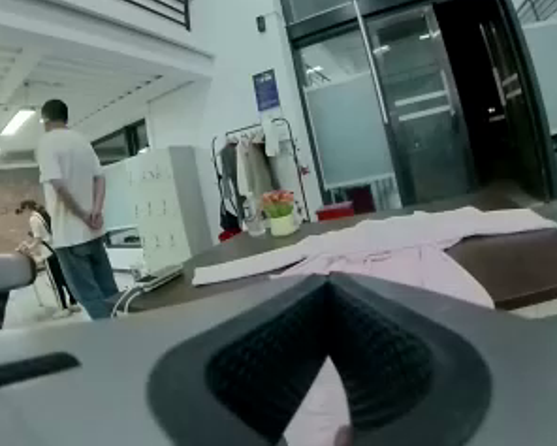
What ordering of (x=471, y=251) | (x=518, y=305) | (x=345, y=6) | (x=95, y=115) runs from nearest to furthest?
1. (x=518, y=305)
2. (x=471, y=251)
3. (x=345, y=6)
4. (x=95, y=115)

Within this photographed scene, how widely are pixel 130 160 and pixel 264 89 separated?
2.121 meters

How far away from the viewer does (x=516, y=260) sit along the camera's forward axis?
460 mm

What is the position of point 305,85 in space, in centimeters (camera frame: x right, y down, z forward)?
(30.0, -164.4, 313.4)

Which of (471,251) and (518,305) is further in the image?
(471,251)

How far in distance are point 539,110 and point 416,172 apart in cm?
148.2

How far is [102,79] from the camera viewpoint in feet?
10.647

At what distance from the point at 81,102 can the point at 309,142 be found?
366.3 centimetres

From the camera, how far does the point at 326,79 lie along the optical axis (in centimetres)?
299.4

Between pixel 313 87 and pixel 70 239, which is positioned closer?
pixel 70 239

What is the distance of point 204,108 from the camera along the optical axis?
3.481m

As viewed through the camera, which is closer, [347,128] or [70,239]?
[70,239]

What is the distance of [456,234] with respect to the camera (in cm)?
64.8

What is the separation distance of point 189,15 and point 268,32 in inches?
51.09

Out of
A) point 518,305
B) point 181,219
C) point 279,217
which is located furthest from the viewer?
point 181,219

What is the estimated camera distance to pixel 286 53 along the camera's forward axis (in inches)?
114.95

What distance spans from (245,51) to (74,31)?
74.35 inches

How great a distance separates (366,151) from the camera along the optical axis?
9.946ft

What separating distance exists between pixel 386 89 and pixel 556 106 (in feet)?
6.268

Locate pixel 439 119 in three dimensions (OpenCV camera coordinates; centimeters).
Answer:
(168.4, -102.2, 251.8)

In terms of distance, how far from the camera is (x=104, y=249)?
1991 mm

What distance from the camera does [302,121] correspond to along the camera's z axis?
310.6 centimetres

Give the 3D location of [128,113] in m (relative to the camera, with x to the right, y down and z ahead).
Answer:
(-2.520, -1.644, 4.264)
